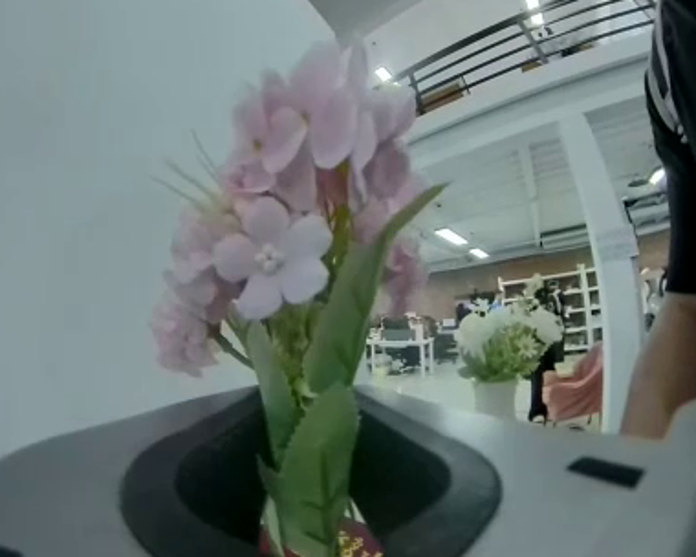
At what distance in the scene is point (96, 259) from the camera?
21.7 cm

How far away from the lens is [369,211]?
0.089 metres

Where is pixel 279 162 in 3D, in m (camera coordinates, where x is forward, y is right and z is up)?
(0.081, -0.021, 0.037)

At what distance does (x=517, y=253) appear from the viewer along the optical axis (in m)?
5.614

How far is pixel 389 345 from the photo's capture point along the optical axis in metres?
5.576

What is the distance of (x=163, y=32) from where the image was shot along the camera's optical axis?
272mm

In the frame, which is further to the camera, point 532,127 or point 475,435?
point 532,127

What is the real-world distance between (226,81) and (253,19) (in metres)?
0.254

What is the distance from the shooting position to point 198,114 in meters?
0.329

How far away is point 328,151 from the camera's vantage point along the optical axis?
8.1cm

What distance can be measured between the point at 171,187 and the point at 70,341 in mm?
215

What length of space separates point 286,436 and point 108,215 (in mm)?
304

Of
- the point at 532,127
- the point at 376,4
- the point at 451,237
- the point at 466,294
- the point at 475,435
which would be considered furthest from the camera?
the point at 466,294

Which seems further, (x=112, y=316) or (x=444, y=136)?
(x=444, y=136)

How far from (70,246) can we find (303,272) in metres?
0.290

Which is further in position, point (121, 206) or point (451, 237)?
point (451, 237)

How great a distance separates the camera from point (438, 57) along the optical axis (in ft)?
8.083

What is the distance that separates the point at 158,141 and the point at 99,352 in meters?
0.270

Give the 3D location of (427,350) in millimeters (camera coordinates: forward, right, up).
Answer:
(5473, 1594, -1444)

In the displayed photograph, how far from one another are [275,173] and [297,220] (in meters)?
0.017

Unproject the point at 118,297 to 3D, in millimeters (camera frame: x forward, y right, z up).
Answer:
(235, -244, -27)

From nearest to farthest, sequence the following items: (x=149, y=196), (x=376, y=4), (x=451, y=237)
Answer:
(x=149, y=196), (x=376, y=4), (x=451, y=237)

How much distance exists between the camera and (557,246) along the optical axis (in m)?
5.230
